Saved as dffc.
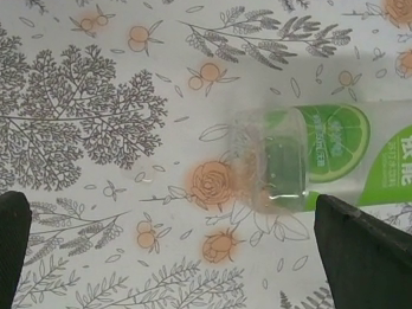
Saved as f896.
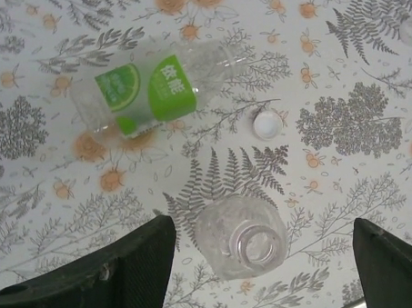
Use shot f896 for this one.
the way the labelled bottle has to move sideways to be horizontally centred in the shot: right.
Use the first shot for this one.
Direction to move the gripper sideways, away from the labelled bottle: left.
